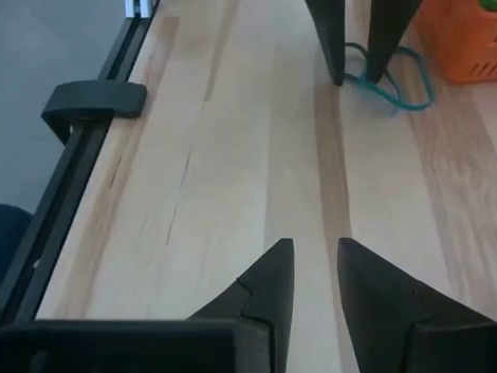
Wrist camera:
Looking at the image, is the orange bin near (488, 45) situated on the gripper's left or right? Right.
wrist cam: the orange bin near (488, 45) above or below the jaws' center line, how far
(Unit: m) Up 0.067 m.
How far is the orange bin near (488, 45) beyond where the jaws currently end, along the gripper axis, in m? About 0.124 m.
